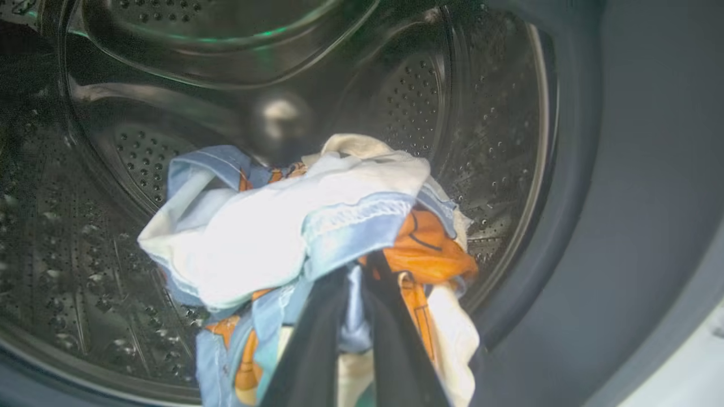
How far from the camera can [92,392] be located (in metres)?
0.145

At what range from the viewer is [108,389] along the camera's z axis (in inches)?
6.10

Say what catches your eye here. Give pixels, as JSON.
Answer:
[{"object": "steel drum", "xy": [84, 226]}, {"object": "grey gasket", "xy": [566, 198]}]
